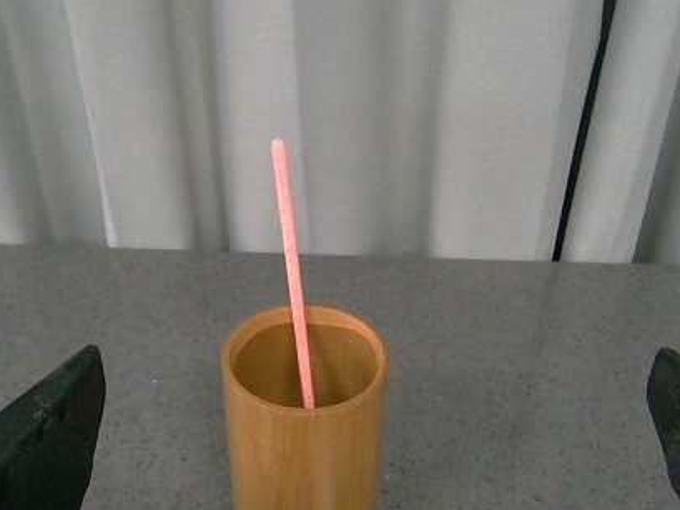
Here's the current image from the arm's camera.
Operator: Between the point at [330, 374] and the point at [517, 72], what's the distance, in cm? Just the number.
Robot: 31.6
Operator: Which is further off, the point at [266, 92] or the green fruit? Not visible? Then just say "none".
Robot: none
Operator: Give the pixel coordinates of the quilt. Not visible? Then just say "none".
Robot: none
Operator: How far off is the point at [634, 394] from whoever took this picture, in cm? Just the number.
Robot: 49.5
